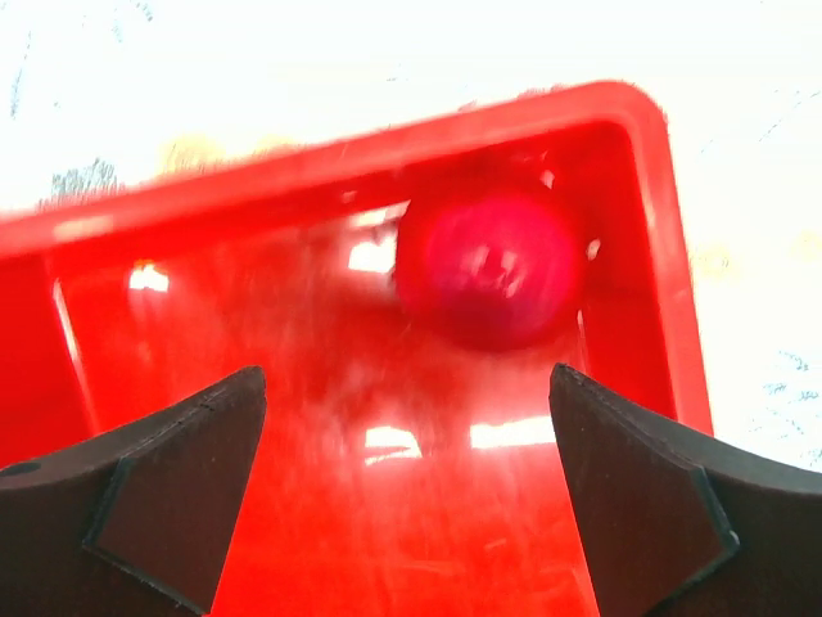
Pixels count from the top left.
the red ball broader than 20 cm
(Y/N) N.
